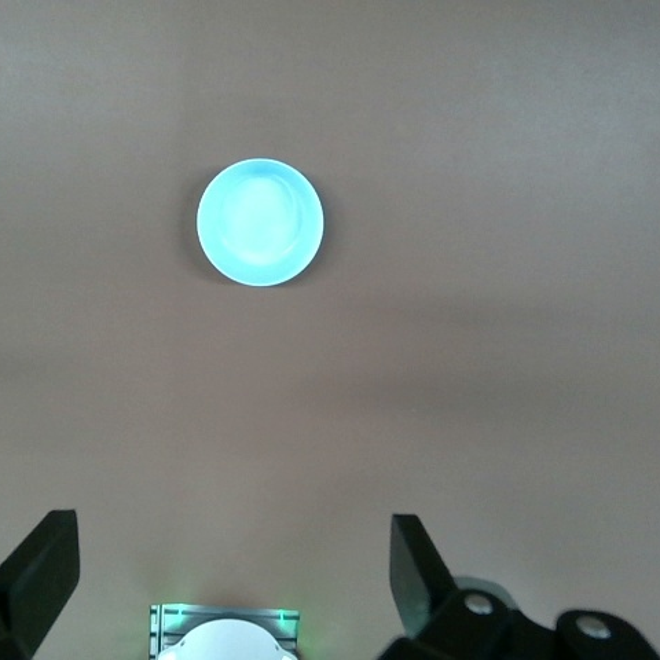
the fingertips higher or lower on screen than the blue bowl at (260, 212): lower
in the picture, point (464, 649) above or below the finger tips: below
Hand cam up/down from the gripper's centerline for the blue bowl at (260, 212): up
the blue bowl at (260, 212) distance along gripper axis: 15.7 inches
